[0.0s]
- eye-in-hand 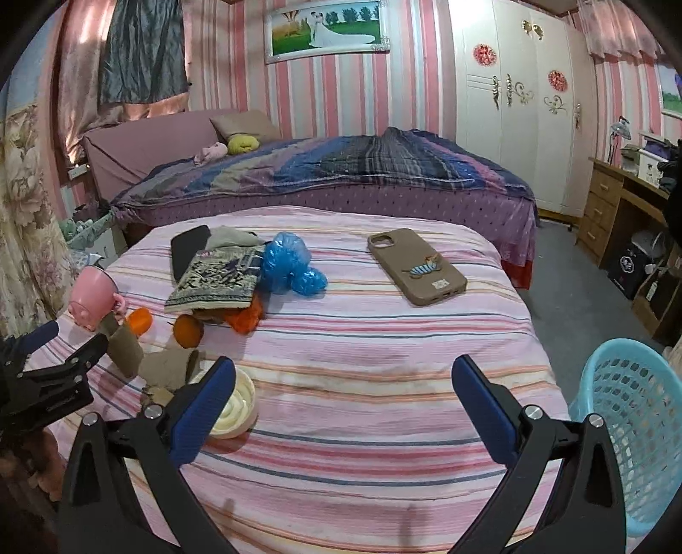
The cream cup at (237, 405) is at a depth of 17.0 centimeters.
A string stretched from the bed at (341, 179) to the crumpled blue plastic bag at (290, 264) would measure 65.1 centimeters.
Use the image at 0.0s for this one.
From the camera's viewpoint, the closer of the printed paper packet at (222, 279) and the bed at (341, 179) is the printed paper packet.
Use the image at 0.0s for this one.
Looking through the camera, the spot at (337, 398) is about 18.6 centimeters away.
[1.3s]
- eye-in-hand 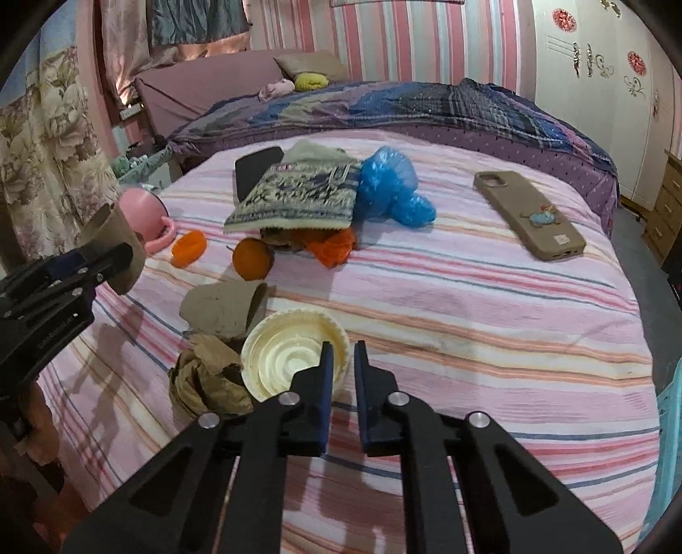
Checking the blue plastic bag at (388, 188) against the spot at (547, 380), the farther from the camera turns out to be the blue plastic bag at (388, 188).
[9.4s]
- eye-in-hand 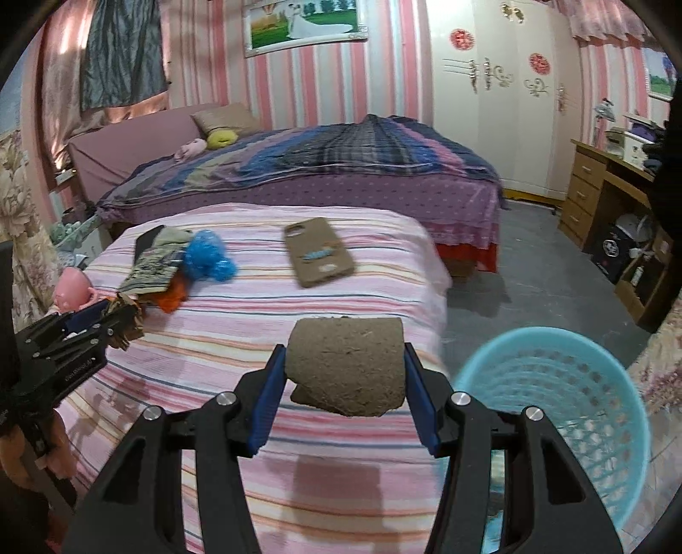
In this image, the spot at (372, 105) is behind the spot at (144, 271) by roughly 196.6 centimeters.
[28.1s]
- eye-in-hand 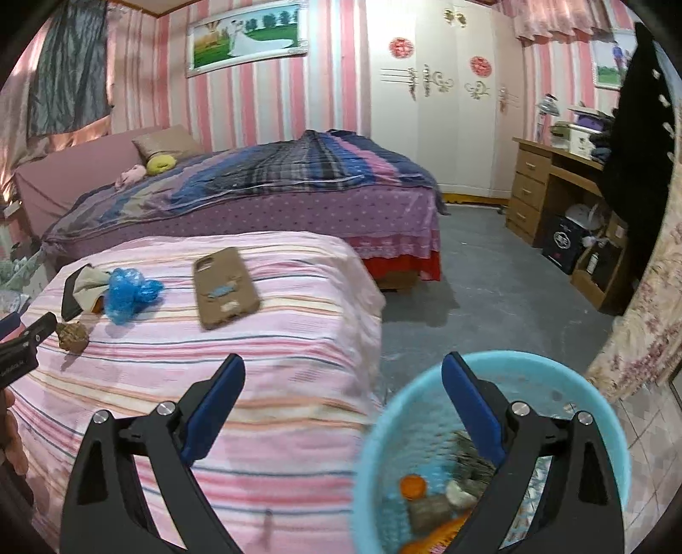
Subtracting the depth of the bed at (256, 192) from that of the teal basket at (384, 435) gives -64.5 centimeters.
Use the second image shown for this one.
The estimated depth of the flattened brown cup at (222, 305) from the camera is 15.0 centimeters.
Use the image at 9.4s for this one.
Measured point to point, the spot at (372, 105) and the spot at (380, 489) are 287.4 centimeters apart.
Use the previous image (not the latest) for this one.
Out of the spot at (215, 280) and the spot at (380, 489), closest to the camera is the spot at (380, 489).
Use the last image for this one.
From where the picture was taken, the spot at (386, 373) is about 77.3 centimeters away.
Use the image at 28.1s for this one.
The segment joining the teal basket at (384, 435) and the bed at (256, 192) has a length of 81.5 centimeters.
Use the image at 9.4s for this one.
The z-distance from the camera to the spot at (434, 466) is 14.1 centimeters.
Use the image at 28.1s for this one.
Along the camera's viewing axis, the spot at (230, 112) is 216.8 centimeters out.
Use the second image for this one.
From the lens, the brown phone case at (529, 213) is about 20.6 centimeters away.
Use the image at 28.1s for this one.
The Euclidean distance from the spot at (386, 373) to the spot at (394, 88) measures 206.1 centimeters.
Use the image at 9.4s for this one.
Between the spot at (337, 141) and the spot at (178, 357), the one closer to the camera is the spot at (178, 357).
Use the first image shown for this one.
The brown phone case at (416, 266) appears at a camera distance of 30.2 centimeters.
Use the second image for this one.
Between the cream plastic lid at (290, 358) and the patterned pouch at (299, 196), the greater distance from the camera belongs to the patterned pouch.
